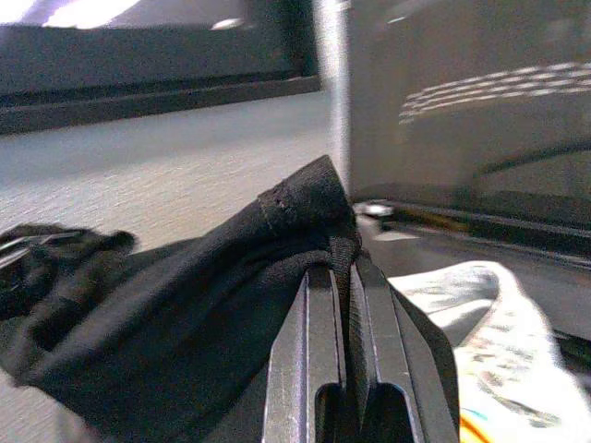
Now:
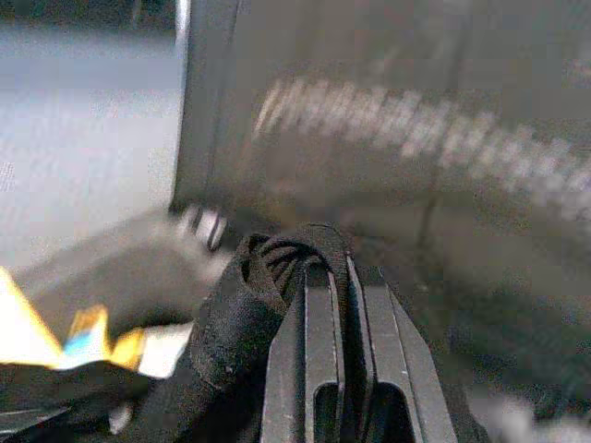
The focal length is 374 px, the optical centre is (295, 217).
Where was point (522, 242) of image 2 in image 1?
out of view
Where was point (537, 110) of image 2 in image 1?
out of view
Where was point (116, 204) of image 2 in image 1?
hidden
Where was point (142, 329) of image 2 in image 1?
hidden
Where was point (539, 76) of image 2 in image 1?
out of view
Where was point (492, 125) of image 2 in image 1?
out of view
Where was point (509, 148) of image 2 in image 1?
out of view
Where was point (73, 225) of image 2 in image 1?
hidden
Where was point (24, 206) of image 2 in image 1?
hidden
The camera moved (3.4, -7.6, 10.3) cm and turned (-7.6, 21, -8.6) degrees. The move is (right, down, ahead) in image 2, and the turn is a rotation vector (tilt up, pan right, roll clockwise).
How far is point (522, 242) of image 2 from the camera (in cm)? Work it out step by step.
Match in image 1: out of view, so can't triangulate
Depth: about 23.9 cm
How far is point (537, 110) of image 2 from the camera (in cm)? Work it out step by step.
Match in image 1: out of view, so can't triangulate
Depth: about 21.5 cm
